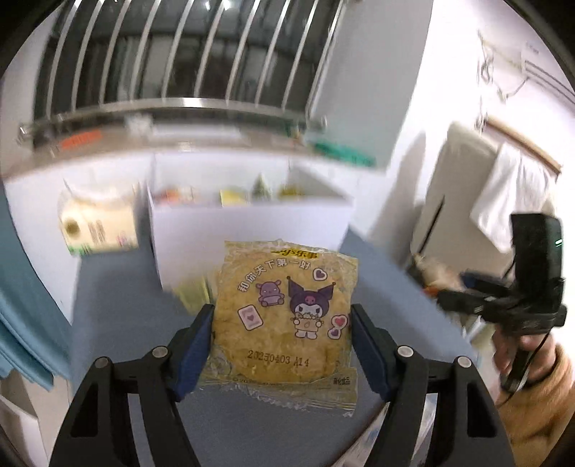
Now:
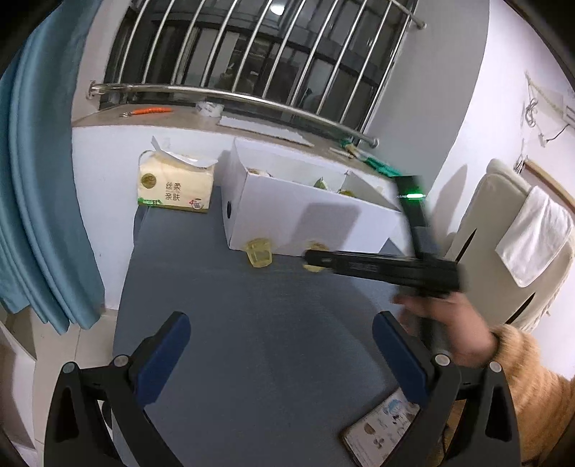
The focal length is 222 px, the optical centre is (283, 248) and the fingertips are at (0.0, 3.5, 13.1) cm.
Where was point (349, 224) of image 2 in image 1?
[292, 230]
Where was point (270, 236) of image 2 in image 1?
[202, 269]
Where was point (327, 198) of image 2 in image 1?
[257, 210]
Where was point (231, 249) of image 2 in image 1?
[163, 291]
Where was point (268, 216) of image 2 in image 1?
[192, 247]
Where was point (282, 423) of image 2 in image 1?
out of view
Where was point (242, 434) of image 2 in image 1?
out of view
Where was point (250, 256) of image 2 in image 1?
[183, 298]
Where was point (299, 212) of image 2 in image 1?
[229, 235]
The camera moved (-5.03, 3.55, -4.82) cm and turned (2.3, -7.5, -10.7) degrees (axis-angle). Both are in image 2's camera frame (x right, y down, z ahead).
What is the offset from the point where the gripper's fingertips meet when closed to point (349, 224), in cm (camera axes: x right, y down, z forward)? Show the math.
Match in image 1: (292, 230)
Lens distortion: too large to triangulate
Depth by eye ~ 33.5 cm
Right of the camera ~ 10.5 cm
Down from the camera ~ -3.8 cm
Offset = (right, down, depth) - fingertips = (10.5, -3.8, 33.5) - (0.0, 3.5, 13.1) = (10.5, -7.3, 20.4) cm
Between the fingers? no
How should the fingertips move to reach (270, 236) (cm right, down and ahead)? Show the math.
Match in image 1: (202, 269)
Lens distortion: too large to triangulate
Depth by eye ~ 31.5 cm
Right of the camera = (x - centre x) * depth / focal length = (270 - 283) * 31.5 / 222 = -1.8 cm
Down from the camera = (y - centre y) * depth / focal length = (236 - 248) * 31.5 / 222 = -1.7 cm
Offset = (right, down, depth) - fingertips = (-1.8, -1.7, 31.5) - (0.0, 3.5, 13.1) = (-1.8, -5.2, 18.4) cm
Between the fingers? no
